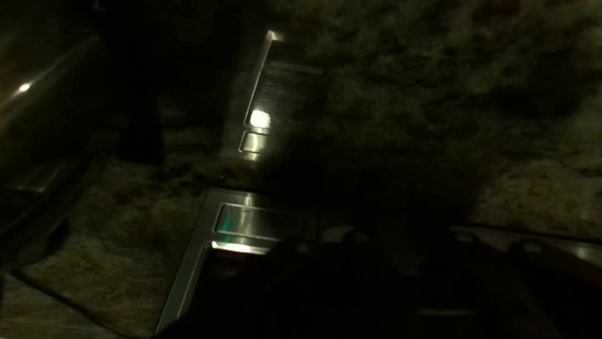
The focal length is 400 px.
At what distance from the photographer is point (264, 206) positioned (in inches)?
11.88

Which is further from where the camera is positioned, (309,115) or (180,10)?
(309,115)

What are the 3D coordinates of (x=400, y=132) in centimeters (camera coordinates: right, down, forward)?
(7.1, -2.7, 28.6)

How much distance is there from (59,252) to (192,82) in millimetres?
261

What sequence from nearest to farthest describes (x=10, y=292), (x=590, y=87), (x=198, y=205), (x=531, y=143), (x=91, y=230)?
(x=590, y=87), (x=531, y=143), (x=198, y=205), (x=91, y=230), (x=10, y=292)

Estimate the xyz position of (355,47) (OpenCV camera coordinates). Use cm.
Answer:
(3.4, -7.5, 24.9)

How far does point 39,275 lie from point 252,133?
319mm

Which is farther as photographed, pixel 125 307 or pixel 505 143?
pixel 125 307

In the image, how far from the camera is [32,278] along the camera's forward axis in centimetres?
44.6

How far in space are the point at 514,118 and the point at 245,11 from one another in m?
0.191

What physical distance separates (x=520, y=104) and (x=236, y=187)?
21.9 cm

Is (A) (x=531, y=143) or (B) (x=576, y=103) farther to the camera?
(A) (x=531, y=143)

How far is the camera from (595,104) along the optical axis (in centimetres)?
26.1

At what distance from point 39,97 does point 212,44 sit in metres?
0.100

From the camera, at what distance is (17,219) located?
19.7 cm

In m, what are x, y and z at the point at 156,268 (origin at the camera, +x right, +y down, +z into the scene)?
(-0.149, 0.103, 0.417)

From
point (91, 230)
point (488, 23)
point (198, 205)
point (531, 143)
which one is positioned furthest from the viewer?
point (91, 230)

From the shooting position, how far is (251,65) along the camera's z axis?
26.2 centimetres

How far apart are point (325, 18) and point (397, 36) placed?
4.4 centimetres

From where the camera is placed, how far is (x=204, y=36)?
253 millimetres

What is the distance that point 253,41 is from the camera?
0.252m

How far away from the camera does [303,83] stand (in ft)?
0.879

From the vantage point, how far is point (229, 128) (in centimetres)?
29.6
